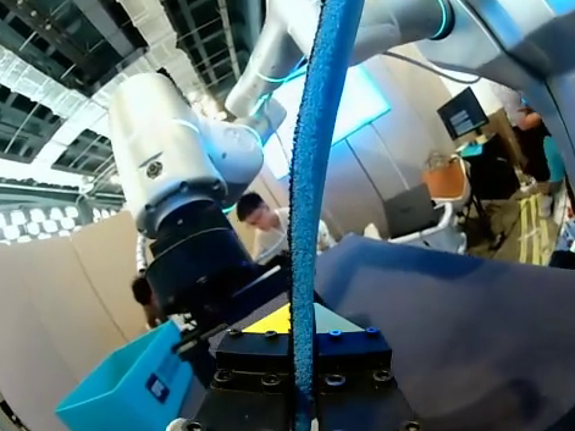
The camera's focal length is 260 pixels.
What is the depth value of pixel 272,15? Answer in cm.
=> 31 cm.
What is the depth value of pixel 286,127? Answer in cm.
=> 190 cm.
What is the depth value of pixel 440,215? Answer in cm.
=> 136 cm.
What is the depth value of pixel 382,14? Answer in cm.
=> 27 cm.
What is the depth value of pixel 420,210? Answer in cm.
=> 134 cm.
What is the depth value of pixel 354,192? Answer in cm.
=> 212 cm.
Length of the straight line joining pixel 272,15 and pixel 382,14? Answer in cm.
=> 17 cm.
